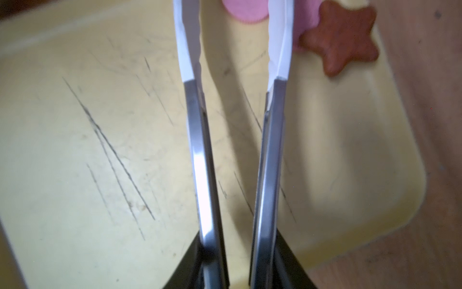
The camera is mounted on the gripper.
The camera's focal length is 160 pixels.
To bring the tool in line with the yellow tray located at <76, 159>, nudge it left.
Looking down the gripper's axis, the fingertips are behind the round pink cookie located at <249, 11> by 8.5 centimetres.
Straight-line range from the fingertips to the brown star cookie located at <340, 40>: 14.1 centimetres.
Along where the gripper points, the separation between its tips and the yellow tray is 3.6 centimetres.
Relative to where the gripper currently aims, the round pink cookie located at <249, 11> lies 1.0 centimetres right and 11.6 centimetres up.
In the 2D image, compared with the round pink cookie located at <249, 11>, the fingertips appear lower.
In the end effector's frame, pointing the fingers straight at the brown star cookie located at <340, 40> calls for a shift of 7.4 centimetres right and 9.7 centimetres up.
